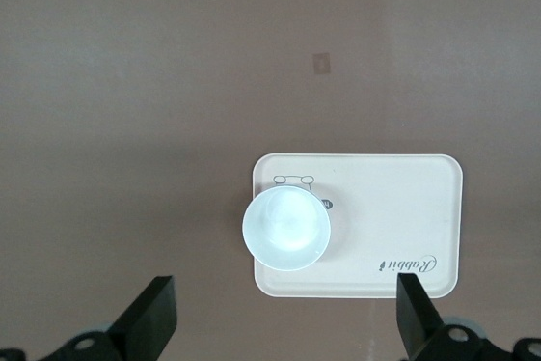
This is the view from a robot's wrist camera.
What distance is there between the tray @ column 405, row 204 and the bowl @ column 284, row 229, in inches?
About 7.2 inches.
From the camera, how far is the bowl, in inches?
About 21.5 inches.
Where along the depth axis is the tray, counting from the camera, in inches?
About 21.9 inches.
